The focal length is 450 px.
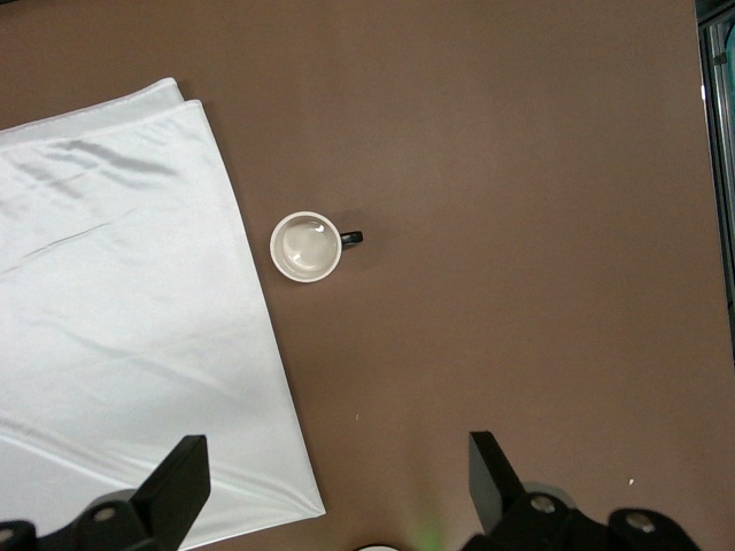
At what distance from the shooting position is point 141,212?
0.66 m

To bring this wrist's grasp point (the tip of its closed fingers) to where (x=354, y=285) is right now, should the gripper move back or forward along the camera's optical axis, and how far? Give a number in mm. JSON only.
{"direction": "forward", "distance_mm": 532}

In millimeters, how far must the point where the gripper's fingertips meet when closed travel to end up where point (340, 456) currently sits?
616

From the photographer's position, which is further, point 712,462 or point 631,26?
point 712,462

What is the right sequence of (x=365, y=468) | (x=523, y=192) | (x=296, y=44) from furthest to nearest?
(x=365, y=468) > (x=523, y=192) > (x=296, y=44)

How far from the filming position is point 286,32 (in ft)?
2.10

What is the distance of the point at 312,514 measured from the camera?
736 mm

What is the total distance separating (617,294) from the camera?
0.72m

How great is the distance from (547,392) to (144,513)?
28.76 inches

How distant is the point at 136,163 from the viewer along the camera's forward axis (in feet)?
2.13

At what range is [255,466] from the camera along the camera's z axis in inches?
28.31

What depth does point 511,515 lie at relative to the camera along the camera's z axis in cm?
10.3

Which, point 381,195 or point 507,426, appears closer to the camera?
point 381,195

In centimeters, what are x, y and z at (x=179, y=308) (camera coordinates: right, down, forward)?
(-29.3, 4.7, 68.1)

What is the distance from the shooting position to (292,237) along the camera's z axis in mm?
680

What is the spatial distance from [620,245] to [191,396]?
2.386ft

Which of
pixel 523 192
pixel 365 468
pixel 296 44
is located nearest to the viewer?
pixel 296 44

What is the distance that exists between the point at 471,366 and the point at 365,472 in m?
0.25

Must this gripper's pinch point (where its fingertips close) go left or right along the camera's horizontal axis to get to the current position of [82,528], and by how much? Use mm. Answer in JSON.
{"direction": "left", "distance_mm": 54}

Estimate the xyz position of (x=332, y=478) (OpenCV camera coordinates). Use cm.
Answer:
(-6.3, 33.4, 73.6)

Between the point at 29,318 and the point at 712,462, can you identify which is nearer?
the point at 29,318

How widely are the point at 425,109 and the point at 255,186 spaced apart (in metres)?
0.28

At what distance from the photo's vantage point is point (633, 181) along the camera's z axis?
69.9 centimetres

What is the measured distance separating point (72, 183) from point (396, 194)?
1.569 ft

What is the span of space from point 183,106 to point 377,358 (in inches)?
18.81

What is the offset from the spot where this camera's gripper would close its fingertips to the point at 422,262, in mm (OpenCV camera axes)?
(92, -83, 533)

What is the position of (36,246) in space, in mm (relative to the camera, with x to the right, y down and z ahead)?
(-496, -46, 654)
